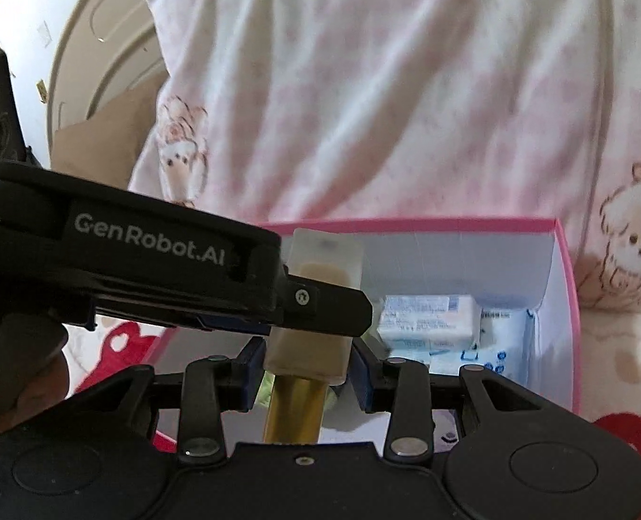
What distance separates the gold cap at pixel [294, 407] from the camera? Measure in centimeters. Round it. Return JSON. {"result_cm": 12}
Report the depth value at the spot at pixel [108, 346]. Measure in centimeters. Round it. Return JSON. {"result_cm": 43}
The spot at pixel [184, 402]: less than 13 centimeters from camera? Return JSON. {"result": true}
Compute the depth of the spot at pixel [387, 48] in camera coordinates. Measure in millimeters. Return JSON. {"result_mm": 267}
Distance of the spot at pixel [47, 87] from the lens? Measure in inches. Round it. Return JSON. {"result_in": 24}
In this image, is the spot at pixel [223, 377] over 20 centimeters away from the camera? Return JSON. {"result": false}
